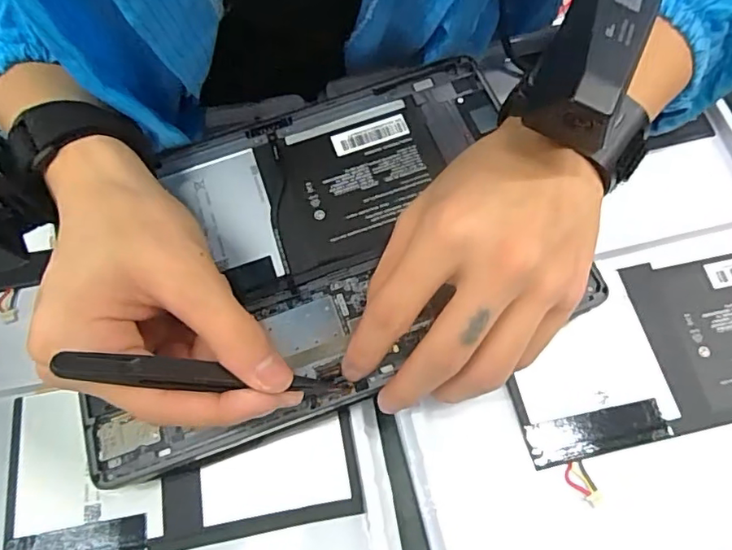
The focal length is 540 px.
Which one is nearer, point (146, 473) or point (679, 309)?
point (146, 473)

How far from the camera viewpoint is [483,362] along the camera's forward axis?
22.7 centimetres

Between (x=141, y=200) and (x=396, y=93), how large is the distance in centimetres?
16.7

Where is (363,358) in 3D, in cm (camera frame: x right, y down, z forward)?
(-0.1, 3.7, 24.0)

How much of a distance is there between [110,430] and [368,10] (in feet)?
0.776

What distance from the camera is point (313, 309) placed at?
0.900ft

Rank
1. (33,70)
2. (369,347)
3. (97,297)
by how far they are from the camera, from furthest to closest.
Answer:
(33,70) > (369,347) > (97,297)

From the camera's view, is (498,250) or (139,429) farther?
(139,429)

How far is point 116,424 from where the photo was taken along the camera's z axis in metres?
0.256

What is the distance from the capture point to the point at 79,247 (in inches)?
8.30

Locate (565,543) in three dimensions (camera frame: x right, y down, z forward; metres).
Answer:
(0.094, 0.126, 0.255)

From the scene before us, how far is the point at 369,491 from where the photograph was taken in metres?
0.265

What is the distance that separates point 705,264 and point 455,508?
0.192 m

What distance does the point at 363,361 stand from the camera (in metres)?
0.241

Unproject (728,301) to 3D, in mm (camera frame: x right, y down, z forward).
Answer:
(197, 14, 296)

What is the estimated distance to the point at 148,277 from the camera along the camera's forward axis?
0.207 m

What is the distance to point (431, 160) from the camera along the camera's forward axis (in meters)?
0.302

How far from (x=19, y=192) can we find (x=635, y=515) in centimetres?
32.1

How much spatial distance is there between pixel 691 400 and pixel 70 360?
0.282 meters

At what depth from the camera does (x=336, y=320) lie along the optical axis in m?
0.271

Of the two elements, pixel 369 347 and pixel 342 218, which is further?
pixel 342 218

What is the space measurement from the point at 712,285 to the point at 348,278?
0.653 feet

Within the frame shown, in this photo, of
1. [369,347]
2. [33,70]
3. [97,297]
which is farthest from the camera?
[33,70]
